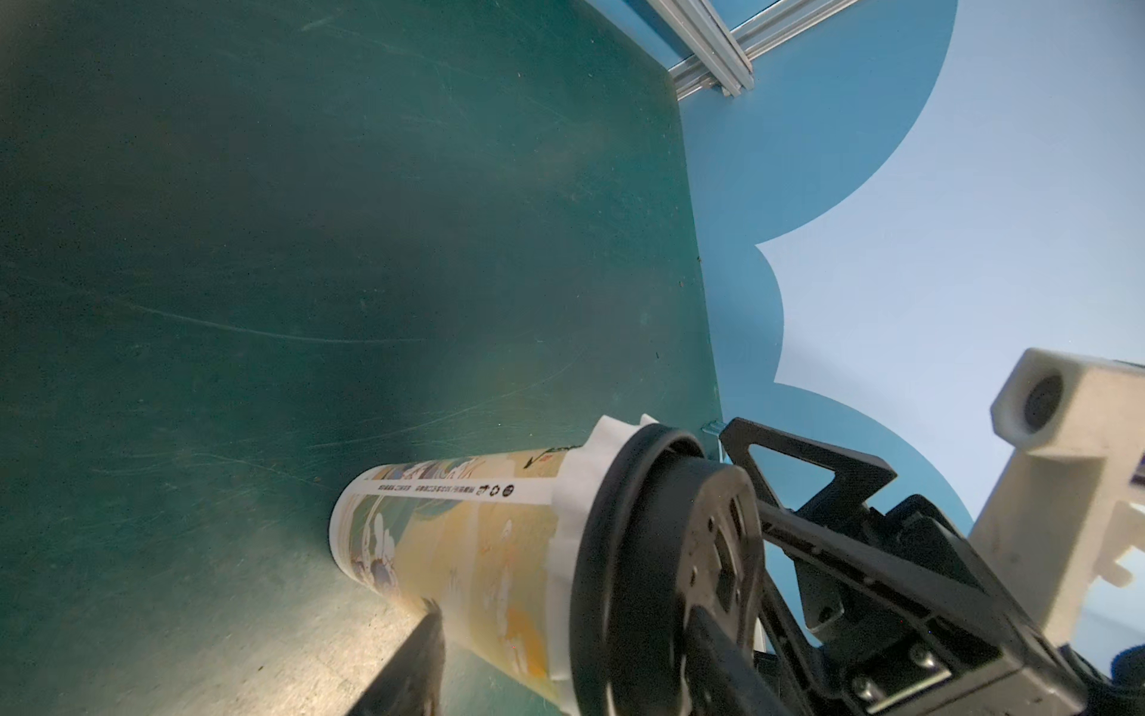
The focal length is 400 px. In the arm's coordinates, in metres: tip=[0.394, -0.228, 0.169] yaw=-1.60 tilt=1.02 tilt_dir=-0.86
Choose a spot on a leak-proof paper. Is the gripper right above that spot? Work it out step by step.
Leak-proof paper: at (579, 496)
Where the gripper would land: (568, 604)
Gap right in the picture ≈ 0.004 m
Gap up in the picture ≈ 0.023 m
Picture right, in the arm's axes = (cos(yaw), sin(yaw)) = (cos(-1.60), sin(-1.60)) = (-0.029, -1.000)
Picture up, in the arm's axes = (-sin(yaw), cos(yaw)) = (1.000, -0.029)
Move = gap right × picture right + gap up × picture up = 0.004 × (-0.029, -1.000) + 0.023 × (1.000, -0.029) = (0.023, -0.005) m
Target = tip + move = (0.394, -0.228) + (0.023, -0.005) = (0.417, -0.233) m
Distance to move = √(0.023² + (-0.005)²) = 0.024 m
Lined up (within 0.02 m)? 0.024 ≥ 0.02, so no
